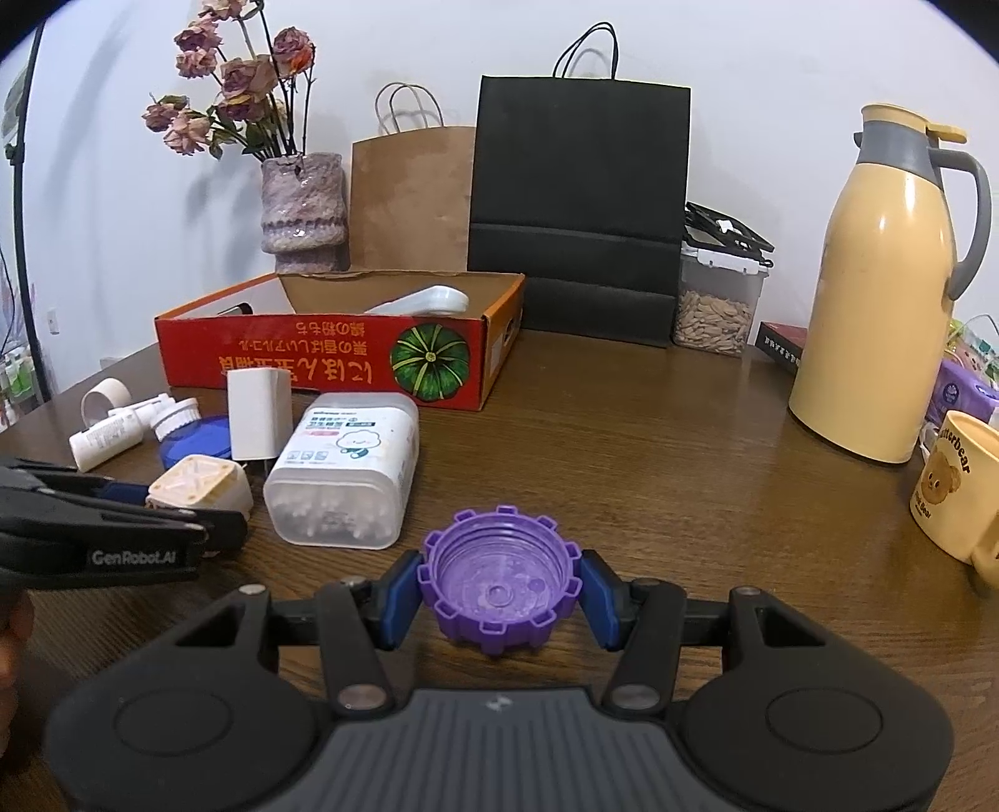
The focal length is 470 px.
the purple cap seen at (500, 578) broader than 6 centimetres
no
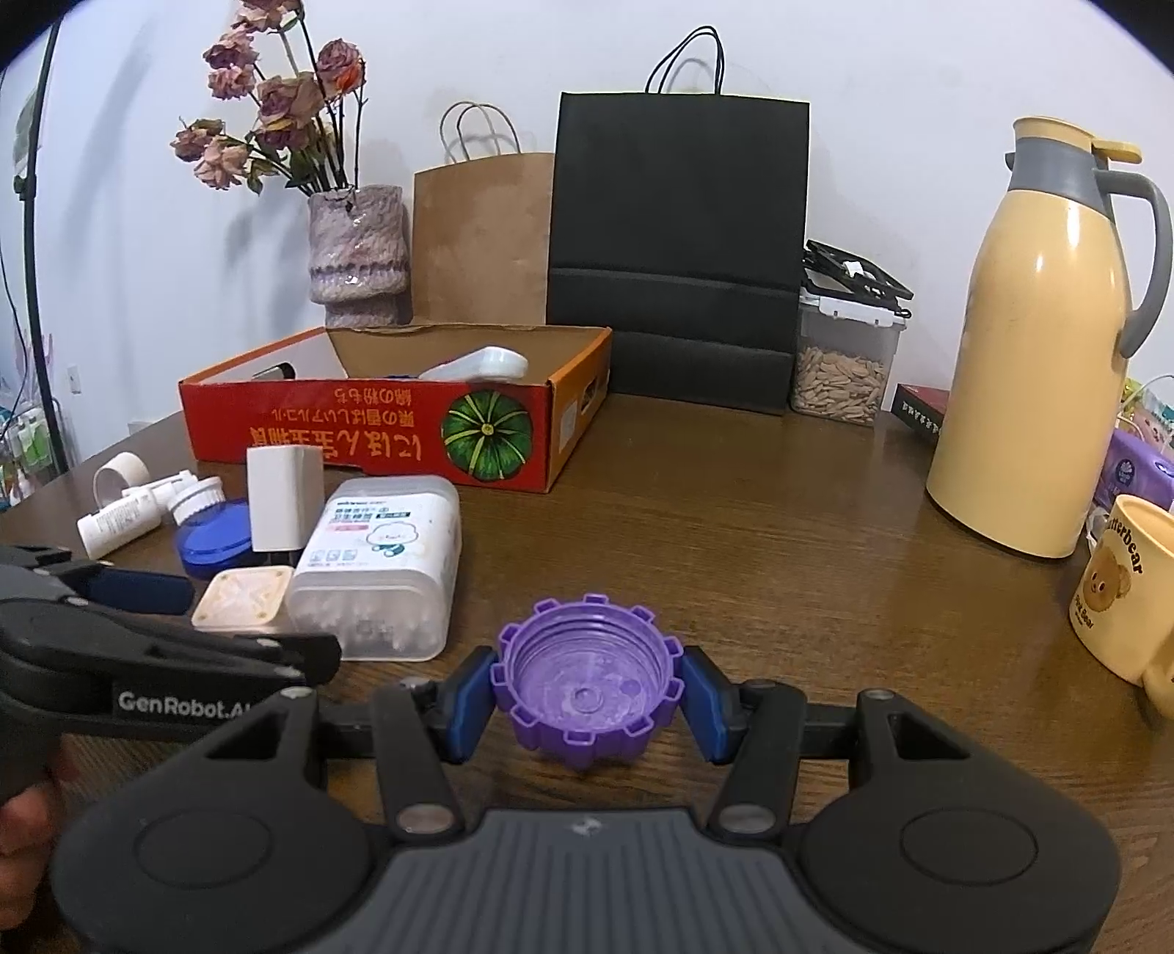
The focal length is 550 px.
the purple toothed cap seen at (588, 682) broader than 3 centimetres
yes
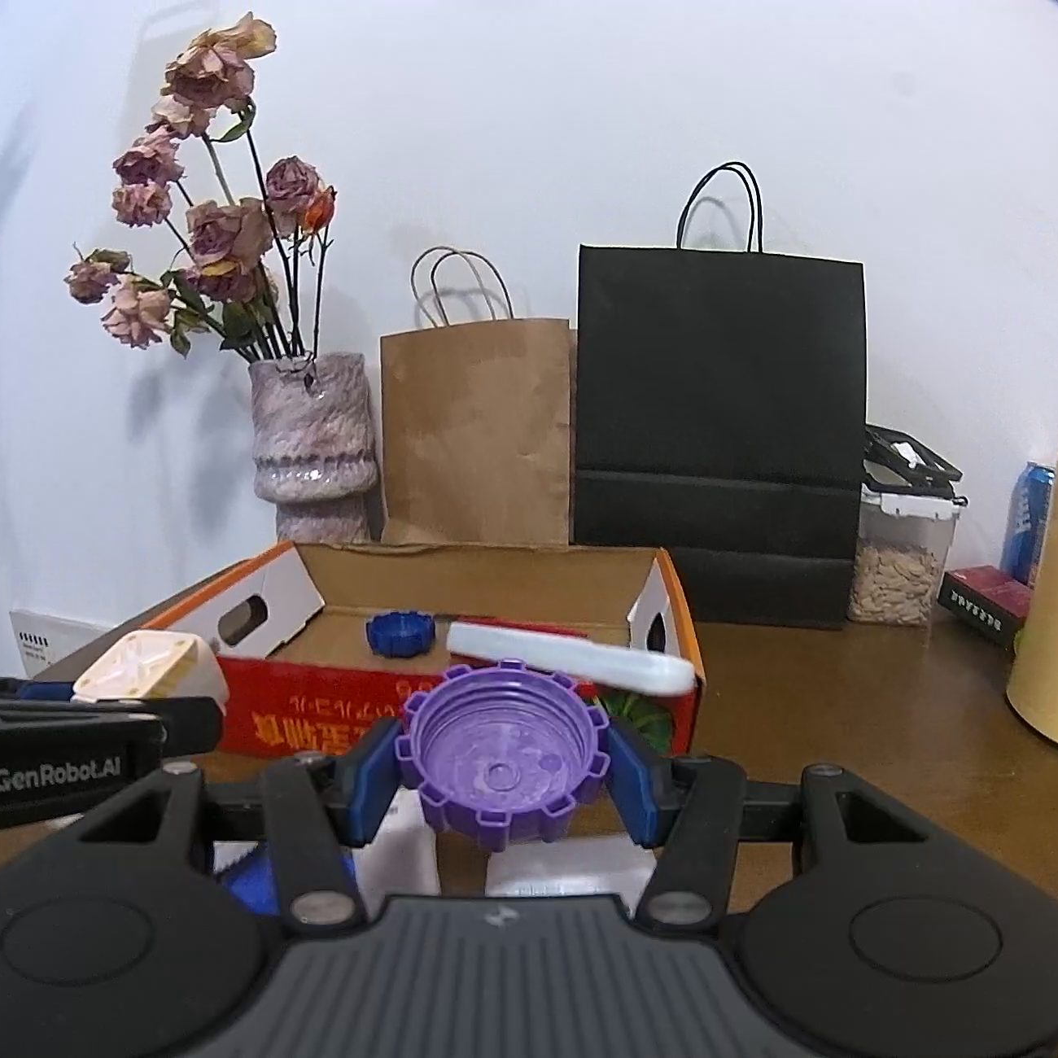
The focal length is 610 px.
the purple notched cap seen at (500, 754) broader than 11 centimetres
no
